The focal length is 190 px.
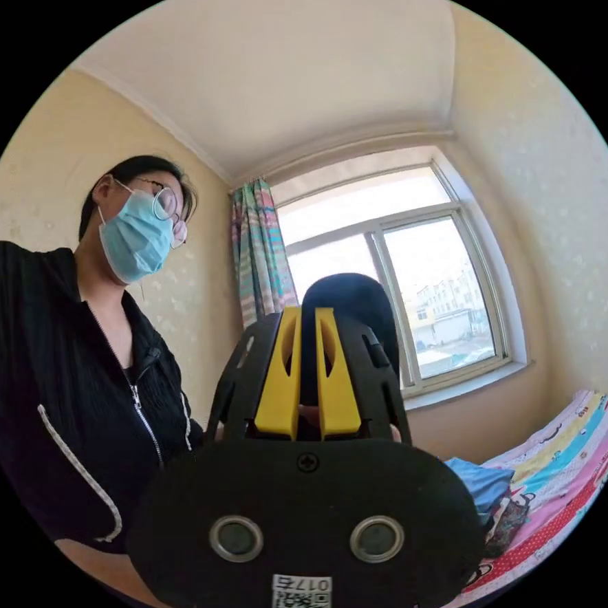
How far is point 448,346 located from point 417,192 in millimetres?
1266

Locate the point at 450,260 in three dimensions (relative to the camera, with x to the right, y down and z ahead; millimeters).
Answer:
(1065, -330, 1139)

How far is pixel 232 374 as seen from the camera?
7.4 cm

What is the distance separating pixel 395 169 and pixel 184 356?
215.4 cm

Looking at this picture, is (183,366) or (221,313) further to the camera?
(221,313)

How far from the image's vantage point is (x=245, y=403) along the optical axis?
6.3 centimetres

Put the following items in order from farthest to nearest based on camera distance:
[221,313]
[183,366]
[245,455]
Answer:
[221,313]
[183,366]
[245,455]

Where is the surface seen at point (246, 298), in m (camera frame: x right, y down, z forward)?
(-0.376, -0.035, 1.226)

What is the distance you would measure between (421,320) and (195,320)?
56.16 inches

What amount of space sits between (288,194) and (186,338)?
4.814ft

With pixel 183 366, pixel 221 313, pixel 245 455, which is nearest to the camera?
pixel 245 455

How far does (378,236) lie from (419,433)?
134.6cm

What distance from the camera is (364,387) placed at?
0.07m

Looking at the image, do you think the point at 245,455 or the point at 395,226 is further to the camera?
the point at 395,226

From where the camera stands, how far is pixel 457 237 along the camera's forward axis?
44.91 inches

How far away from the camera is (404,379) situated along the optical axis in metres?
1.09

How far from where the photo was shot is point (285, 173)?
4.953 feet

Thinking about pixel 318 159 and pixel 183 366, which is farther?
pixel 318 159

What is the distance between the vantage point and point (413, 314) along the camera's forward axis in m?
1.17

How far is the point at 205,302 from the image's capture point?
1.13 meters

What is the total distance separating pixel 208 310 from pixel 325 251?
3.081 feet

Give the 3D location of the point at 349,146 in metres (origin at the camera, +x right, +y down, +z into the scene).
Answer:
(0.381, -1.360, 1.318)

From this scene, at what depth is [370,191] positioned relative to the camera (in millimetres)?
1445
